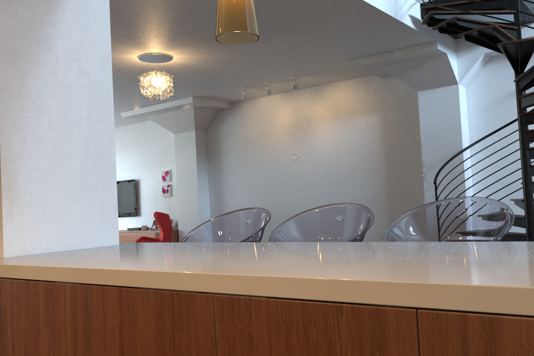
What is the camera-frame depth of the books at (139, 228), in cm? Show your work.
Opposite edges: (127, 229), (148, 227)
True size across the line of sight ≈ 46.1 cm
Size in pixels = √((148 - 127)² + (229 - 227)²) = 21 px
Focal length ≈ 540 px
Distance from the camera = focal length · true size / size in pixels = 540 · 46.1 / 21 = 1185.4 cm
